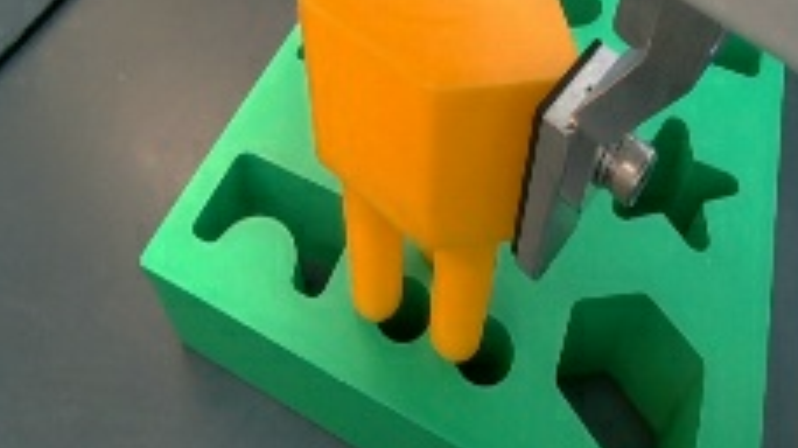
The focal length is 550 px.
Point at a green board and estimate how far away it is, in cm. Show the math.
Position in the image: (607, 414)
Endpoints: (166, 306), (764, 341)
Apparent span = √((764 - 166)² + (341 - 306)²) = 599 px
Actual span ≈ 23.4 cm
Depth = focal length · actual span / apparent span = 550 · 23.4 / 599 = 21.5 cm
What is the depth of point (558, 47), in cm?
12.0
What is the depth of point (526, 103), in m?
0.118
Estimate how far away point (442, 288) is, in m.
0.170
